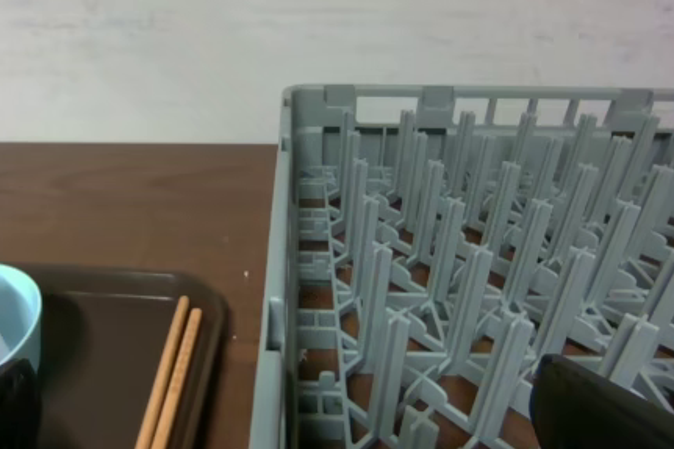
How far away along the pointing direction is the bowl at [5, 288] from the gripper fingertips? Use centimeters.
Approx. 19.2 cm.

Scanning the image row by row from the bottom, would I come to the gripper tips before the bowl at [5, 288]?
Yes.

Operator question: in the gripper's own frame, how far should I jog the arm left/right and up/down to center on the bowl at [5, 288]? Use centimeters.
16.7 cm to the left, then 9.9 cm down.

